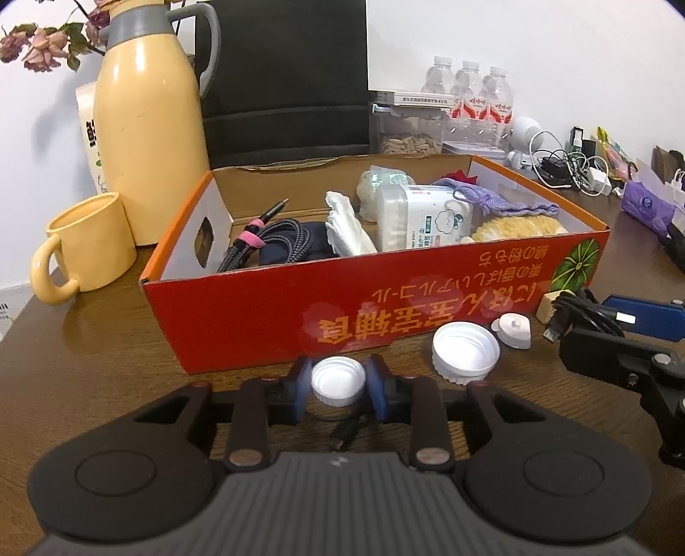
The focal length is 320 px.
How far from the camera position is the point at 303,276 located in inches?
5.91

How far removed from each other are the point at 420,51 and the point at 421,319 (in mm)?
547

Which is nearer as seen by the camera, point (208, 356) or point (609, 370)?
point (609, 370)

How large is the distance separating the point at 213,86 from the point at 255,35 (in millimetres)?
98

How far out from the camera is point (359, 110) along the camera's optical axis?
42.2cm

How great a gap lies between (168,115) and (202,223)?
0.481 feet

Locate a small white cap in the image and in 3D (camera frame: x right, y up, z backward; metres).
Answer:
(338, 381), at (-0.001, -0.051, -0.164)

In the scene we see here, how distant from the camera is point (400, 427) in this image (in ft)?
0.50

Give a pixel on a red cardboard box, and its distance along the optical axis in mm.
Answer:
(385, 300), 170 mm

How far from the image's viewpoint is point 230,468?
0.06 metres

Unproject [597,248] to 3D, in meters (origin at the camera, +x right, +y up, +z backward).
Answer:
(0.203, 0.029, -0.191)

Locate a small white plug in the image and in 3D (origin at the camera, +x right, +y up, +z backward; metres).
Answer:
[513, 329], at (0.117, -0.030, -0.192)

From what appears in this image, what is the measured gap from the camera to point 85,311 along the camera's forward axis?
9.17 inches

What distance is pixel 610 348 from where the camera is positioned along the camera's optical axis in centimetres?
8.9

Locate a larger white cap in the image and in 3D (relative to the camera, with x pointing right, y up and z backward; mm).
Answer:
(466, 351), at (73, -39, -174)

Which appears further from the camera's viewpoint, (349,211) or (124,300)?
(124,300)

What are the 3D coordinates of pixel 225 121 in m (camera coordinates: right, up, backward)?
(-0.169, 0.242, -0.405)

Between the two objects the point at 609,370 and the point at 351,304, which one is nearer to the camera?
the point at 609,370

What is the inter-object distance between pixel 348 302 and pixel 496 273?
9.3 centimetres

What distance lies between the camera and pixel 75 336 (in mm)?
205

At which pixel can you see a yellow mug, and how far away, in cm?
(86, 244), 23.6 cm

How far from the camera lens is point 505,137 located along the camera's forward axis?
0.54 meters
